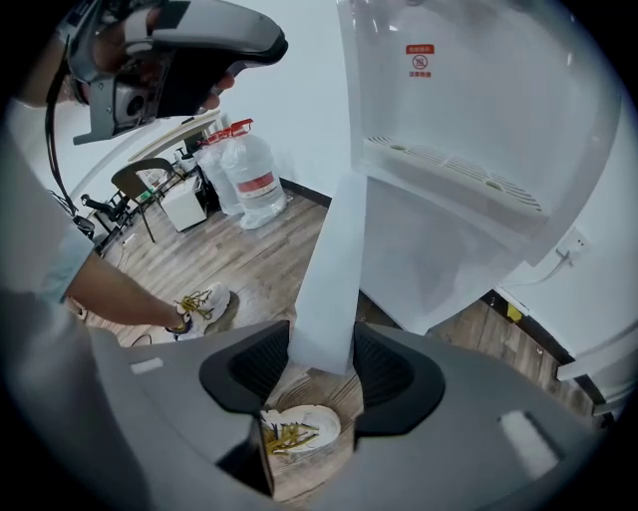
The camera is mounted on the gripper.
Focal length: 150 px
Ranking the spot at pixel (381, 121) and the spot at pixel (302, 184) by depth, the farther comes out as the spot at pixel (302, 184).
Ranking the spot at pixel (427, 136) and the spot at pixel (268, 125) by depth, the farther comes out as the spot at pixel (268, 125).
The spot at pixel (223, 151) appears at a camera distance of 65.3 centimeters.
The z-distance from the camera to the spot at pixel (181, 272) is 66.1 centimeters.
